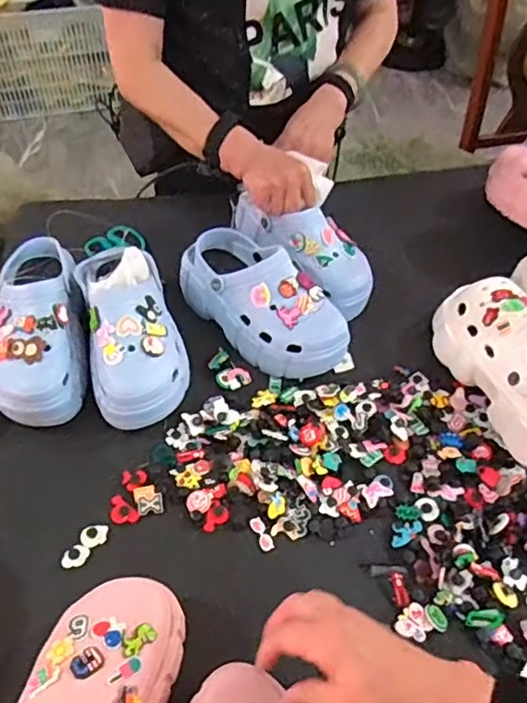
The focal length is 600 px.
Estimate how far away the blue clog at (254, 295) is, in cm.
76.6
